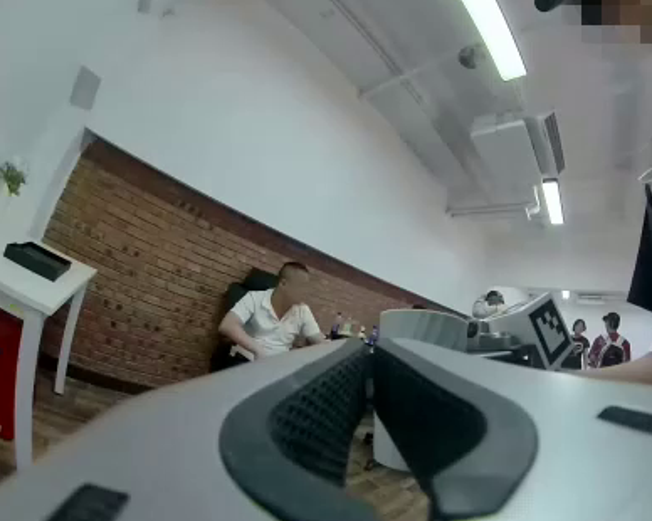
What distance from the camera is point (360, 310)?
259.4cm

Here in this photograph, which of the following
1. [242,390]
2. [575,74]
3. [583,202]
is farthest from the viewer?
[583,202]

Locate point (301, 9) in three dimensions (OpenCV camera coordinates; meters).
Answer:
(-0.292, -2.013, 1.488)

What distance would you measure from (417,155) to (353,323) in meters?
2.13

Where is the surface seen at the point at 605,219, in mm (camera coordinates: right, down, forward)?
(4359, -478, 2516)

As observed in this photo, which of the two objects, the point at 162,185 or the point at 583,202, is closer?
the point at 162,185

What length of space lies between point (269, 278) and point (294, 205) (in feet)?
1.85

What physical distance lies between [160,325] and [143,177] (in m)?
0.93

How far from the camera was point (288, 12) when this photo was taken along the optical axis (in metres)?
1.55

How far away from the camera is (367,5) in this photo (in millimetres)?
1388

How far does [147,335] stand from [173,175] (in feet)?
3.30

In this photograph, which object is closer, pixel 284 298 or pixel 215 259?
pixel 284 298

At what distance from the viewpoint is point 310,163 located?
1.94 metres

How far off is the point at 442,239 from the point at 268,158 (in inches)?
103.55

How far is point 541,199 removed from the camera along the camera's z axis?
2397mm

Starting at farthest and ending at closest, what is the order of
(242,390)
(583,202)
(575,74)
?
(583,202), (575,74), (242,390)

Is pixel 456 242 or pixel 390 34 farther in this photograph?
pixel 456 242

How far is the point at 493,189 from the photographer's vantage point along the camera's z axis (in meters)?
2.96

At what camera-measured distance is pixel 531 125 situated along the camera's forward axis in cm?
145.1

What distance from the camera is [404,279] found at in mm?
2800

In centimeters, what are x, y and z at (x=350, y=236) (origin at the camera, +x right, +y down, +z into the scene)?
(21.5, -21.7, 225.9)

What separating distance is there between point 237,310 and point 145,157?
3.368 ft

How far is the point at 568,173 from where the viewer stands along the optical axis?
2225mm
